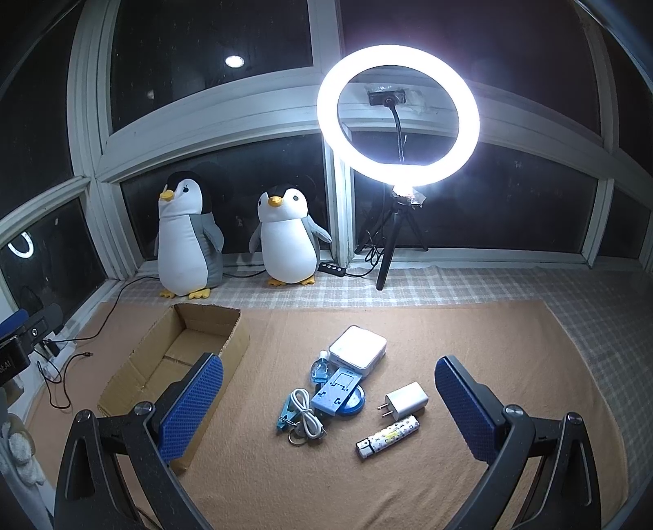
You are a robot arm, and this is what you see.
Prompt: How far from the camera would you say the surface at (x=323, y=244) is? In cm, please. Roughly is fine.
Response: 63 cm

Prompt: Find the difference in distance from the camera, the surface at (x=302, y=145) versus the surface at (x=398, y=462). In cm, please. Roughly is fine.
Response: 26 cm

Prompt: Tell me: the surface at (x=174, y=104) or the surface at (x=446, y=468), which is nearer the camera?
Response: the surface at (x=446, y=468)

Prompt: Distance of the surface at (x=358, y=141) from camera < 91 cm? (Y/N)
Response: Y

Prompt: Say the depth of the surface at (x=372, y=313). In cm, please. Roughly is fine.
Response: 46 cm

